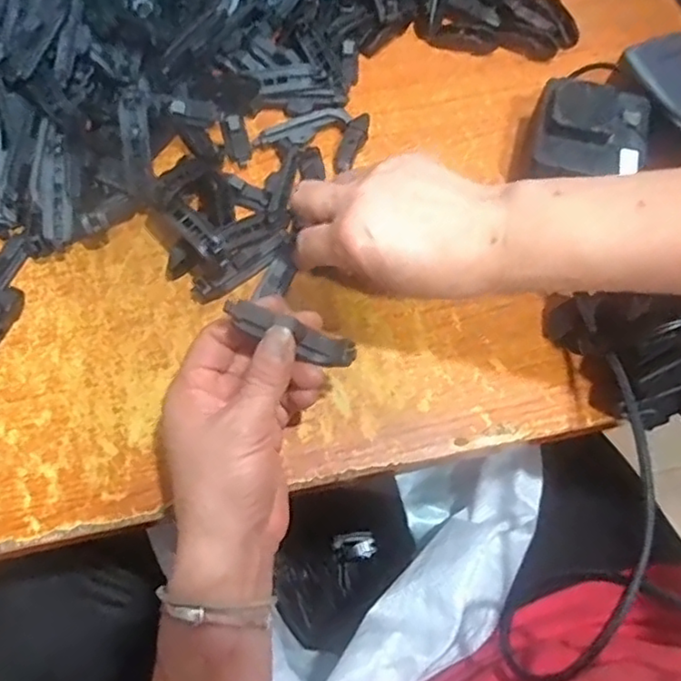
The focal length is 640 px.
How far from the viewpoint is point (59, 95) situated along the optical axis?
422 millimetres

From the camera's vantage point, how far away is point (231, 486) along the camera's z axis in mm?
308

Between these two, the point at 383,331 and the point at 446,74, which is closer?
the point at 383,331

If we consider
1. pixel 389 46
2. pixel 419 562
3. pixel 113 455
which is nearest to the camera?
pixel 113 455

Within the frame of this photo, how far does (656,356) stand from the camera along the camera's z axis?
363mm

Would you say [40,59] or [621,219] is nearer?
[621,219]

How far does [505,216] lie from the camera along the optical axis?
0.326m

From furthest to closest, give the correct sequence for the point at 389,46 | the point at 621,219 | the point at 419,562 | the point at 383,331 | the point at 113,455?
the point at 389,46 → the point at 419,562 → the point at 383,331 → the point at 113,455 → the point at 621,219

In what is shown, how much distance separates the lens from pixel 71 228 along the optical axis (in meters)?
0.423

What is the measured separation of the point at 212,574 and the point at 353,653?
0.169 metres

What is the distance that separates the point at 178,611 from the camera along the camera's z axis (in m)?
0.300

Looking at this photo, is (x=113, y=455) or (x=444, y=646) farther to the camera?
(x=444, y=646)

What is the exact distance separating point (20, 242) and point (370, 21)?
0.319 m

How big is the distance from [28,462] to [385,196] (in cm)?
26.3

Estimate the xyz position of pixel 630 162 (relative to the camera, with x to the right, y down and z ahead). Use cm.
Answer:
(19.1, -11.7, 43.0)

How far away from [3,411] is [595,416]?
0.371 metres

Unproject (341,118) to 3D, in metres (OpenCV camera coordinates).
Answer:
(0.001, -0.164, 0.471)

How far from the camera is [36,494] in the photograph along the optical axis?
37.1 cm

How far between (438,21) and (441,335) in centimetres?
27.0

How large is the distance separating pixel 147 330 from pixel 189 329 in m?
0.027

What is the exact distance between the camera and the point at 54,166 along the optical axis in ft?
1.375

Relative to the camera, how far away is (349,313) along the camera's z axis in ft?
1.394

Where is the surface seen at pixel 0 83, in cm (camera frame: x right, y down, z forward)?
(-23.3, -17.6, 42.5)
